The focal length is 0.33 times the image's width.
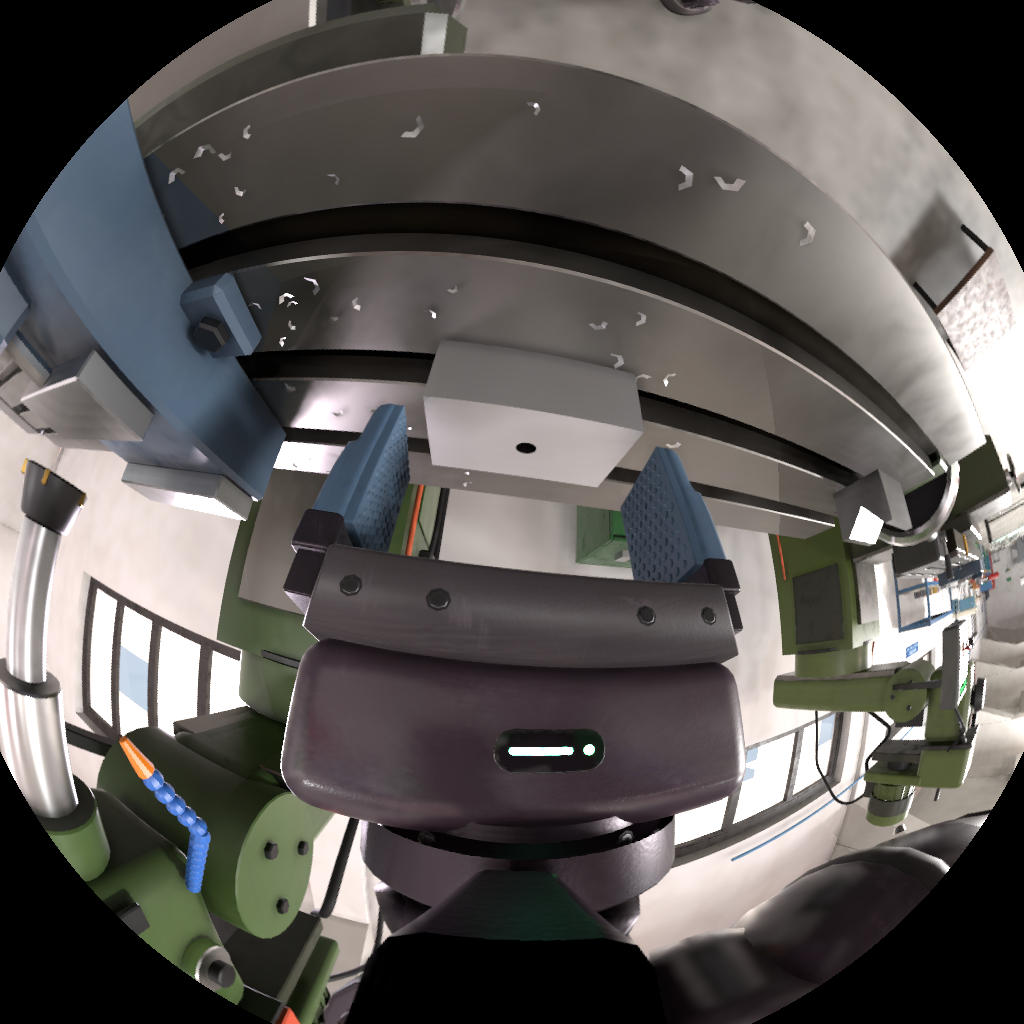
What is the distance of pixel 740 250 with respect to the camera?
6.5 cm

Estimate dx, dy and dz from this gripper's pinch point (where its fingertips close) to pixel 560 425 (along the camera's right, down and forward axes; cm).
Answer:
(1.2, -1.2, -1.0)

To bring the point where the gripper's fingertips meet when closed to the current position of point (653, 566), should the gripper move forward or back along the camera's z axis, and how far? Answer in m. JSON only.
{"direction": "back", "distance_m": 0.019}

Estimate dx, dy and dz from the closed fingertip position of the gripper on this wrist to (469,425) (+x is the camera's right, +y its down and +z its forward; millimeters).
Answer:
(-22, -13, -6)

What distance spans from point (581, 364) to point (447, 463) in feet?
0.24

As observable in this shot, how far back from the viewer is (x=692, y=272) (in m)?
0.09

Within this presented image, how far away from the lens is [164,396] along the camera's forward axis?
0.08m

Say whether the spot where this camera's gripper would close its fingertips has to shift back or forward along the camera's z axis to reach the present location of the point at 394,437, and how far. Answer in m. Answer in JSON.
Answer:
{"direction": "back", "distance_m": 0.028}

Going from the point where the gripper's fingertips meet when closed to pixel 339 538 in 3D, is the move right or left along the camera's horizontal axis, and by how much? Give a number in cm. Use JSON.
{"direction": "left", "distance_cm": 4.8}

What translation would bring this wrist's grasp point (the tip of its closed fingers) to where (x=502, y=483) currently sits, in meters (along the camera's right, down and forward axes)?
(-0.012, 0.000, 0.107)

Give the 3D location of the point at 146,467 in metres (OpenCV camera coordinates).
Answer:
(-0.228, -0.028, 0.123)

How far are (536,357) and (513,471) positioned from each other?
5.4cm

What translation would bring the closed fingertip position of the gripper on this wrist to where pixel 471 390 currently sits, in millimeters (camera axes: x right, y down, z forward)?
(-20, -22, -17)

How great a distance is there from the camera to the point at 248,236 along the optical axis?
0.245ft

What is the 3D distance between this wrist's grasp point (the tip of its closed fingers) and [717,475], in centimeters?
14.4

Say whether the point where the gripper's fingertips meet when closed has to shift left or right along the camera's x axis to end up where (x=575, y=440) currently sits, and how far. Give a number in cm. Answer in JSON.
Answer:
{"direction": "right", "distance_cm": 1.9}

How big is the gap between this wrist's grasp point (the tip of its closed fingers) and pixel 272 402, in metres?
0.15

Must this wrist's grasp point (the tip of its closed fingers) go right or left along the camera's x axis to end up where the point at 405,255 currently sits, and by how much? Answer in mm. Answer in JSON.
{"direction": "left", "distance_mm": 40}

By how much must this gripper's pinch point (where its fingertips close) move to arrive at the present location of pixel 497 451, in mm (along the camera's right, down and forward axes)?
(-12, -6, 11)

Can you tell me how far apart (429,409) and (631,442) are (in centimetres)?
7.7
